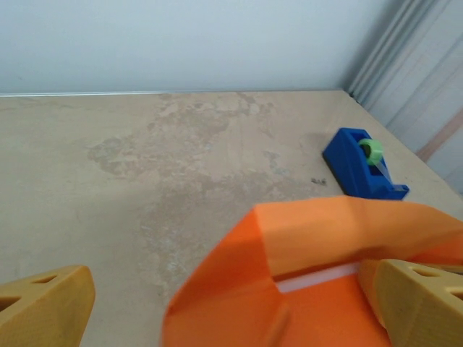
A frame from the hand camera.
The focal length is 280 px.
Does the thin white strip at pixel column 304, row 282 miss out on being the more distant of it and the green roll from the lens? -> yes
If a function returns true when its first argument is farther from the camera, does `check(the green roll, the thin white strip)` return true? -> yes
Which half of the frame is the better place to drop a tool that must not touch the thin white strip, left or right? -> left
